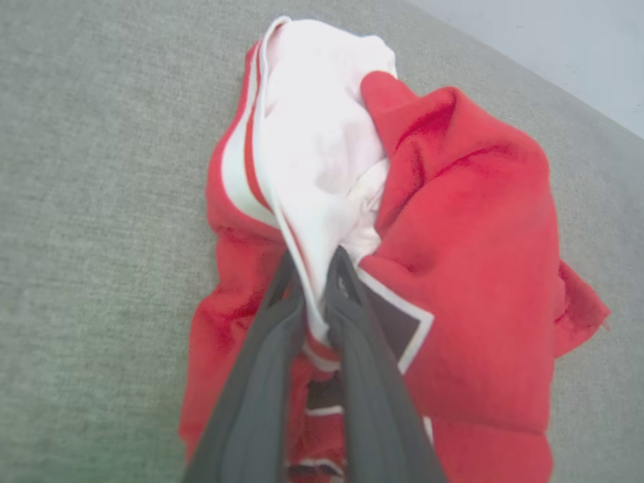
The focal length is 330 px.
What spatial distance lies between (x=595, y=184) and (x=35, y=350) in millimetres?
395

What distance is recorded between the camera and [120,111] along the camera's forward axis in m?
0.14

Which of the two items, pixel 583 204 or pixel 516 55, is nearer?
pixel 583 204

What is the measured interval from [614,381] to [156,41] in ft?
1.09

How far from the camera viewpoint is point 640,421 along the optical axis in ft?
0.67

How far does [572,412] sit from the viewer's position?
0.18m

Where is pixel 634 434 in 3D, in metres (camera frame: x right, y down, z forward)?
(0.201, 0.125, 0.199)

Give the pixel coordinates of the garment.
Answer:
[473,201]

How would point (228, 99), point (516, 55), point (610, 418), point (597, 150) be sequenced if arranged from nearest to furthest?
point (228, 99), point (610, 418), point (597, 150), point (516, 55)

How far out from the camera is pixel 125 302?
11.4 centimetres

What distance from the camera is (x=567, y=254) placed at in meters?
0.22

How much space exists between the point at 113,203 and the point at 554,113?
0.39 m

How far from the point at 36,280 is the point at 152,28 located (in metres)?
0.13

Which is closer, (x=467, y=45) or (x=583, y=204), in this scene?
(x=583, y=204)

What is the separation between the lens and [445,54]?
0.891ft

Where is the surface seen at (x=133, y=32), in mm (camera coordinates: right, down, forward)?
(-91, -101, 154)

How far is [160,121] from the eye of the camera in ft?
0.46

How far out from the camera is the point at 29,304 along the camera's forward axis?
0.10 metres
